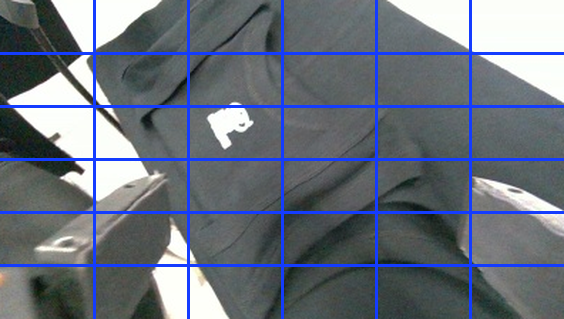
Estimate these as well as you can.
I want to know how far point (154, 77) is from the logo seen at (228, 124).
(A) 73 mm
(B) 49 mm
(A)
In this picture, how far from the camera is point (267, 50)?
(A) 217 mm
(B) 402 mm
(A)
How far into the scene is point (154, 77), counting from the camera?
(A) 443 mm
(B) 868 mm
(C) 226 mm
(C)
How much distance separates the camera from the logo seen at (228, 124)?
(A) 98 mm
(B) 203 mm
(B)
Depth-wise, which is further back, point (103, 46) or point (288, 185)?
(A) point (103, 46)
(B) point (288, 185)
(A)
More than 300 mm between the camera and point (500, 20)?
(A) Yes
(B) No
(B)
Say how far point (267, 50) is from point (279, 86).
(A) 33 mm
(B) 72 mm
(A)
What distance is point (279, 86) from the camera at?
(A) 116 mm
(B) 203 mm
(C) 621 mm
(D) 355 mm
(B)
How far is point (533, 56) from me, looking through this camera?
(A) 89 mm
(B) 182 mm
(B)
